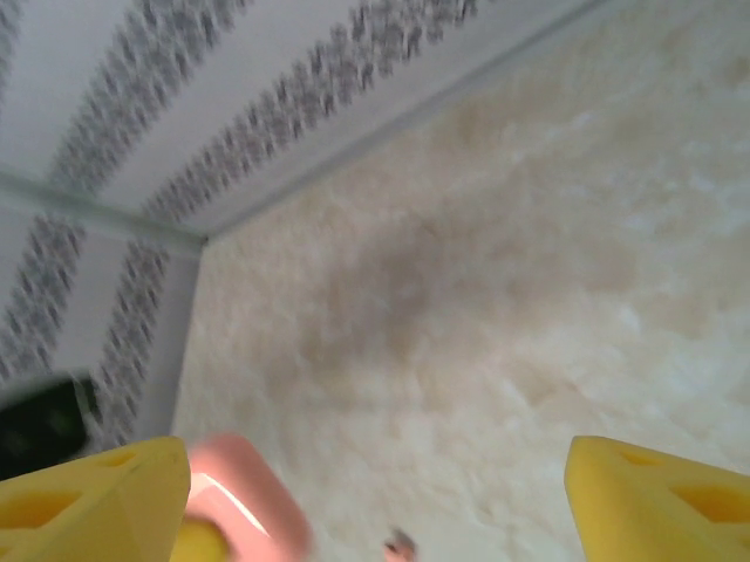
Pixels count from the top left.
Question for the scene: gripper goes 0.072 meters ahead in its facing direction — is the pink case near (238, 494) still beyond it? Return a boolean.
false
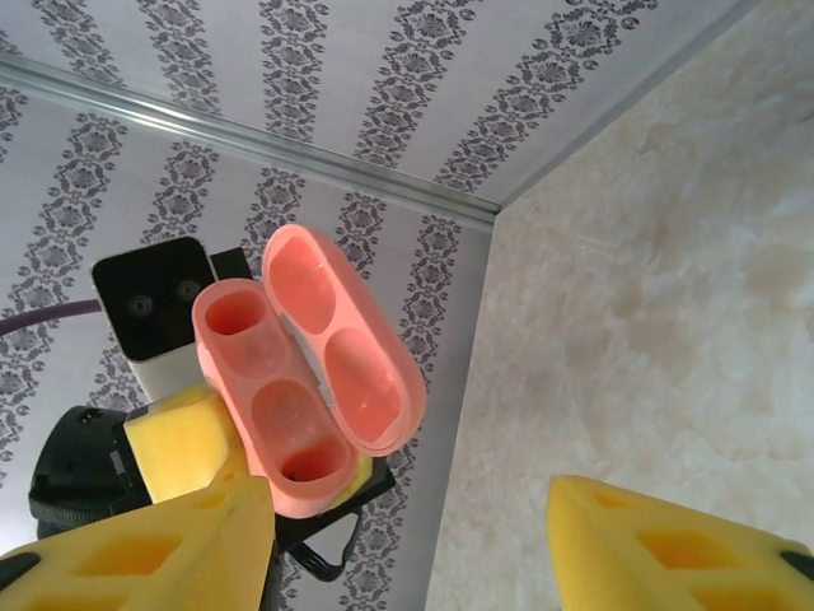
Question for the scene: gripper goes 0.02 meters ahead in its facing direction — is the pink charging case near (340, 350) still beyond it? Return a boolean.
true
